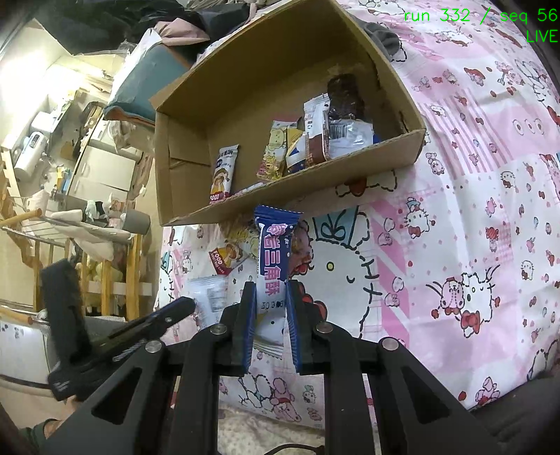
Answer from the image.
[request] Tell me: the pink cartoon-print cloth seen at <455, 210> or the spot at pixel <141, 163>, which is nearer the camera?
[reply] pink cartoon-print cloth seen at <455, 210>
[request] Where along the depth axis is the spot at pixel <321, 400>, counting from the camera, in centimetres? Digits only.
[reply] 16.3
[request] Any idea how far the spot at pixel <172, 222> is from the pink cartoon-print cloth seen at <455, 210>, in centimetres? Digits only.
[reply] 29.3
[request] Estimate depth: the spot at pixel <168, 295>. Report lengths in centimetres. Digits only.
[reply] 35.6
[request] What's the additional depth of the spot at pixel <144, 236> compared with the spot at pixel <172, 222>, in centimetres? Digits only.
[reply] 137.8
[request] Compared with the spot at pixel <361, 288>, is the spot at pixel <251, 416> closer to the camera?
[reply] no
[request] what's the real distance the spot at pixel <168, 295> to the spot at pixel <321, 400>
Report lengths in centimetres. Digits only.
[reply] 31.3
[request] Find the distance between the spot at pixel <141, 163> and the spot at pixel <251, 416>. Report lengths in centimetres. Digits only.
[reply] 279.7
